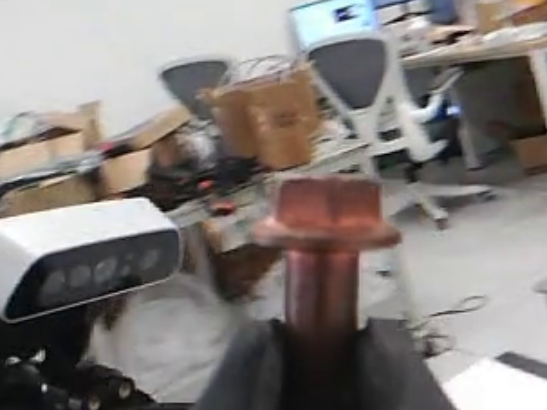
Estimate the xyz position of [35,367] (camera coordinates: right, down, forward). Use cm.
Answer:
(-7.3, 5.0, 28.1)

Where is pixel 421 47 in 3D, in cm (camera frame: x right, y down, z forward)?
(66.1, -70.2, 387.6)

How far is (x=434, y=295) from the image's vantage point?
2.879 metres

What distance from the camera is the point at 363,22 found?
163.83 inches

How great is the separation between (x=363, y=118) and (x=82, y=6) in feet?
4.252

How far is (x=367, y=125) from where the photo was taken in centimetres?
345.0

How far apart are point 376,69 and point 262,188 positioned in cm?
117.4

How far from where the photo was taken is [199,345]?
2.584 metres

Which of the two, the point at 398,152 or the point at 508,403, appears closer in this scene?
the point at 508,403

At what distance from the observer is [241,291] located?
2.828 meters

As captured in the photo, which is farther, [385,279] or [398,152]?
[398,152]

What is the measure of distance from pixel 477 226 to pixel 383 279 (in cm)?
96.1

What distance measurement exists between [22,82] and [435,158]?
175.1 centimetres

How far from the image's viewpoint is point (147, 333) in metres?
2.634

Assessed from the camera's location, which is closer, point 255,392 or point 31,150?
point 255,392

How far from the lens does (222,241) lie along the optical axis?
111.34 inches

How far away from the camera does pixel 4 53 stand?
3630 mm
